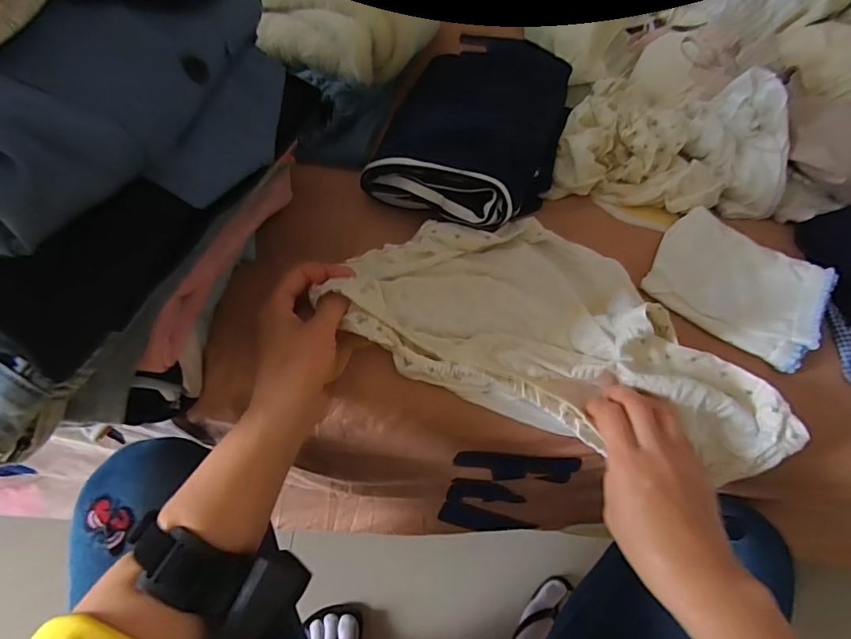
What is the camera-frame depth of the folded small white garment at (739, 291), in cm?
42.7
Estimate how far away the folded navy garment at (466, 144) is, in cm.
51.0
